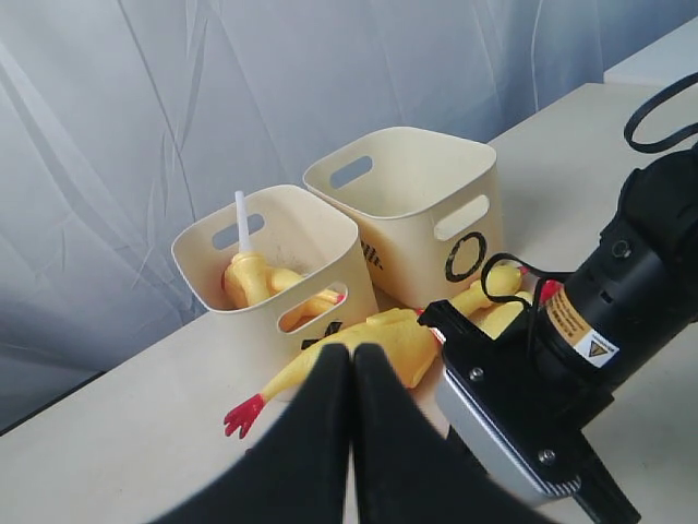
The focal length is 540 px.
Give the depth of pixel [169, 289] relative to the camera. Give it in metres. Maybe 0.914 m.
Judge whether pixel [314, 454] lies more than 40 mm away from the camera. yes
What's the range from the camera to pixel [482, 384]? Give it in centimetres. It's roughly 28.8 cm from the lens.
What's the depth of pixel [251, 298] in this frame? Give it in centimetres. Around 62.1 cm.
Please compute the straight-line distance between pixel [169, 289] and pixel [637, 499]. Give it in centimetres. Approximately 73.4 cm.
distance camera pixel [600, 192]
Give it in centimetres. Approximately 74.9 cm.
